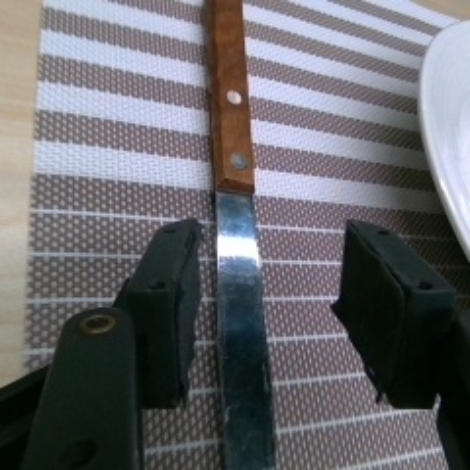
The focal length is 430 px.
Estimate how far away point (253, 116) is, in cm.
16.5
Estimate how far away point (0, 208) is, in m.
0.114
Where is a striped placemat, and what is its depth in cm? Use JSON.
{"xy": [335, 51], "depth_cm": 20.6}
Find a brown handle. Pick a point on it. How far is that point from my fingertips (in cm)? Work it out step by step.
Where the fingertips would meet: at (273, 263), depth ≈ 11.4 cm
Brown handle: at (232, 155), depth ≈ 14.0 cm
Forward = object depth - fingertip depth = 14.0 - 11.4 = 2.6 cm
Right of the fingertips ≈ -1.1 cm
Down from the fingertips ≈ -3.4 cm
Total distance = sqrt(forward^2 + right^2 + down^2) = sqrt(2.6^2 + (-1.1)^2 + (-3.4)^2) = 4.4 cm
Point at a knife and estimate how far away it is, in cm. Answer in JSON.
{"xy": [241, 324], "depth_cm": 12.3}
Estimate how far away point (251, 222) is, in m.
0.138
